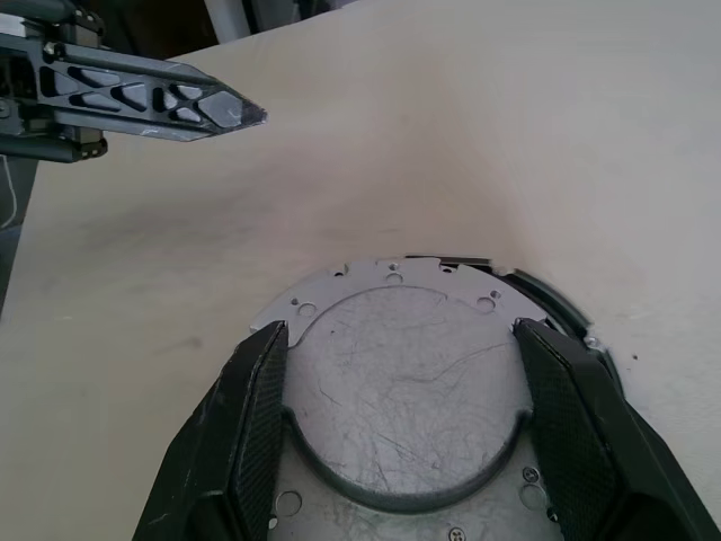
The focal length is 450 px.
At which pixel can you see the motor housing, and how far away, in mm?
[558,308], 150 mm

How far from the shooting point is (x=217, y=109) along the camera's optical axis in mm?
164

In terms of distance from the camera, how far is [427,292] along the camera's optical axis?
11.3 centimetres

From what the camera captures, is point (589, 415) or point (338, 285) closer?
point (589, 415)

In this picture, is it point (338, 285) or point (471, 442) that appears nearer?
point (471, 442)

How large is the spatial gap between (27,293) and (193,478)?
0.225 m

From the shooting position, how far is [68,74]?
0.151 m

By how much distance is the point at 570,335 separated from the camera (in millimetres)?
139

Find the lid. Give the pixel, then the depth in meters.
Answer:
[406,373], 0.096 meters

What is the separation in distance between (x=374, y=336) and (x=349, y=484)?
0.033 meters

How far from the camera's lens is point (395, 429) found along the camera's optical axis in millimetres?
88

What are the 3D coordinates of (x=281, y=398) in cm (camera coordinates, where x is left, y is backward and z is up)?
(1.6, -9.5, -2.7)

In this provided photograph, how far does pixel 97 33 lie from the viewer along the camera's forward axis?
6.74 inches

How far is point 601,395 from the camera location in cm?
7.3

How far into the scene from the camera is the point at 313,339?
0.348 ft

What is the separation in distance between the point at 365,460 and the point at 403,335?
0.099 ft

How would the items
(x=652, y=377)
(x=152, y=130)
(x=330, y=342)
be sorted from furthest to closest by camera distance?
(x=152, y=130) > (x=652, y=377) > (x=330, y=342)

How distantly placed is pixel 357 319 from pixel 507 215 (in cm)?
11.6

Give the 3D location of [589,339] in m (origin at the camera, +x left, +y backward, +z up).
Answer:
(-0.073, -0.138, -0.022)
